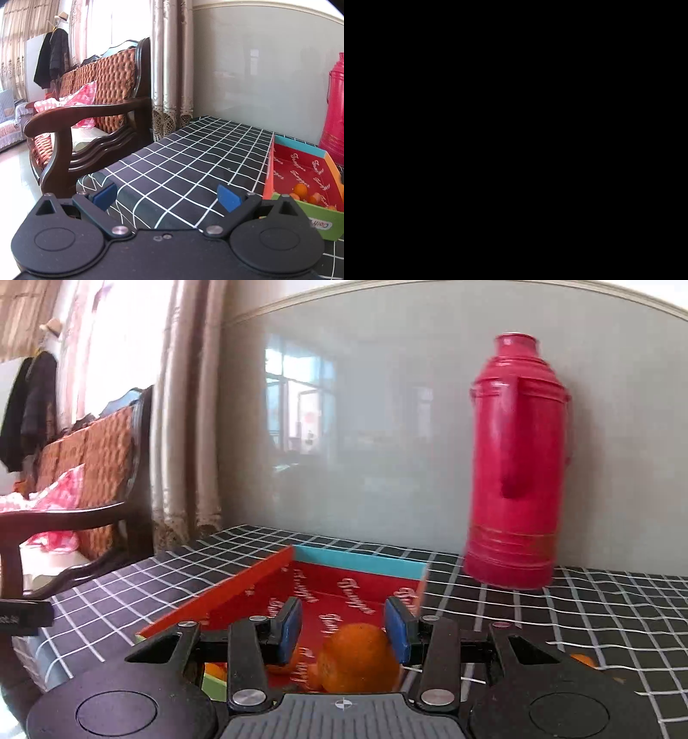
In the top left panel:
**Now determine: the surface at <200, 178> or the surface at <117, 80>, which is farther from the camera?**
the surface at <117, 80>

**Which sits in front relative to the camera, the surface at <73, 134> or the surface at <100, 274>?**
the surface at <100, 274>

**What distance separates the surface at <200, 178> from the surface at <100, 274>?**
about 25.8 centimetres

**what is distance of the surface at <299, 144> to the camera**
about 29.1 centimetres

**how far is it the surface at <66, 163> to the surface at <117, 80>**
about 51.2 centimetres

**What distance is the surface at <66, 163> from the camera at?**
about 50.1 centimetres

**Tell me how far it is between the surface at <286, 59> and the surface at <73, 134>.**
about 100.5 centimetres

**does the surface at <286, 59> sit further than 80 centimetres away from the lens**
no

